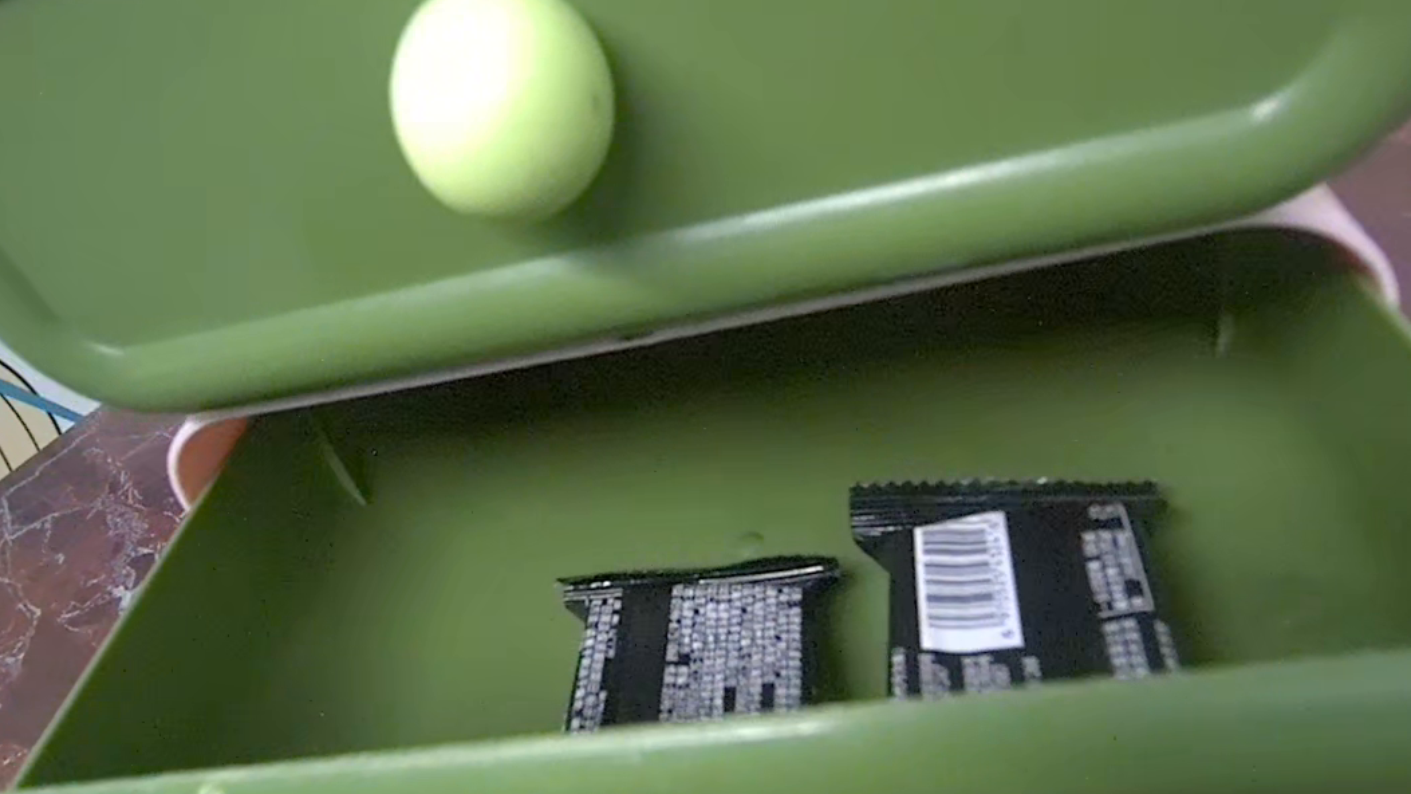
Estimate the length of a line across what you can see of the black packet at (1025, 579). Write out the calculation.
Physical size: about 3.9 cm
Opposite edges: (892, 591), (1150, 569)
Size in pixels = sqrt((1150 - 892)^2 + (591 - 569)^2) = 259 px
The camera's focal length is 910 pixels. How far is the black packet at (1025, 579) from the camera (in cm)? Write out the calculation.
Distance = focal length * physical size / size in pixels = 910 * 3.9 / 259 = 13.7 cm
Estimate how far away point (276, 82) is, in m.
0.109
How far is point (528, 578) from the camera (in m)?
0.189
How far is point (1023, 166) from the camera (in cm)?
10.5
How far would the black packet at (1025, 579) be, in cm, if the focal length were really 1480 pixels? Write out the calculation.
Distance = focal length * physical size / size in pixels = 1480 * 3.9 / 259 = 22.3 cm
